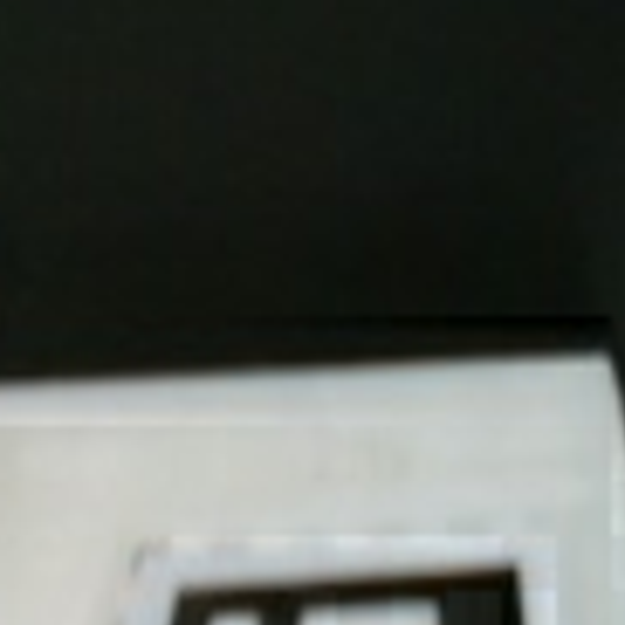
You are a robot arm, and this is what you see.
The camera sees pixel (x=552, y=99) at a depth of 8.4 centimeters.
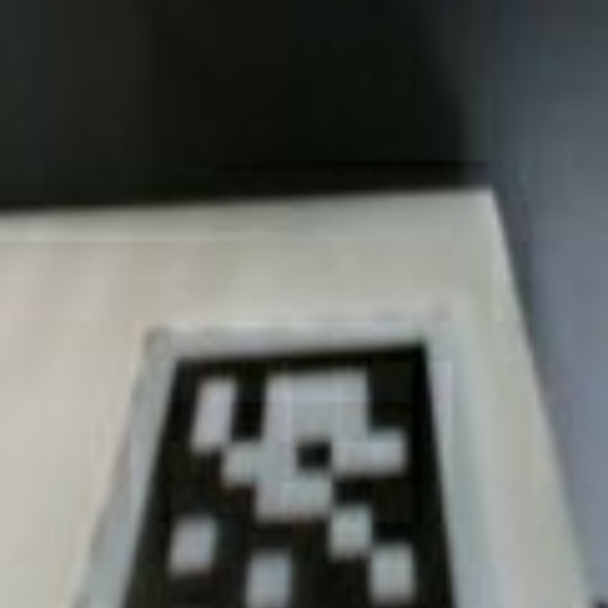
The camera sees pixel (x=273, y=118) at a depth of 7.7 centimeters.
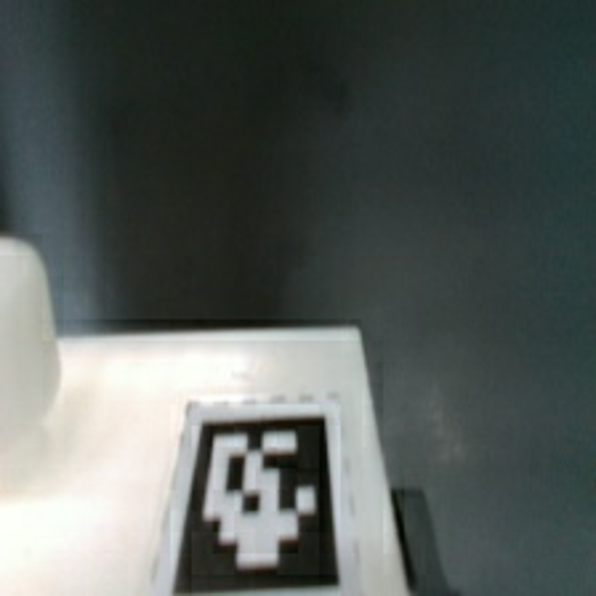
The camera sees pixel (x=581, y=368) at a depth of 14.7 centimeters.
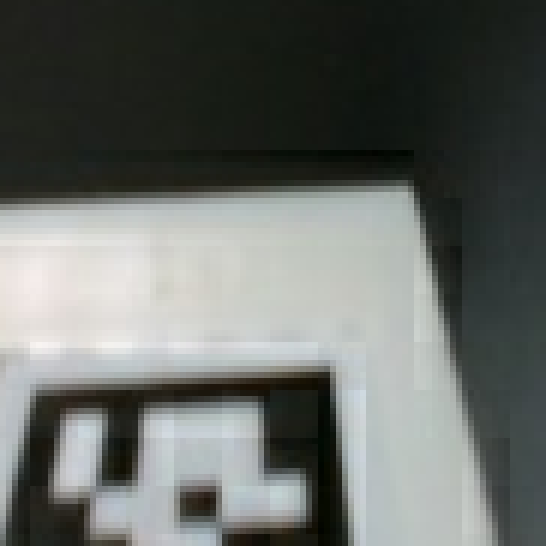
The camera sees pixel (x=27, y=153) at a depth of 10.8 centimeters.
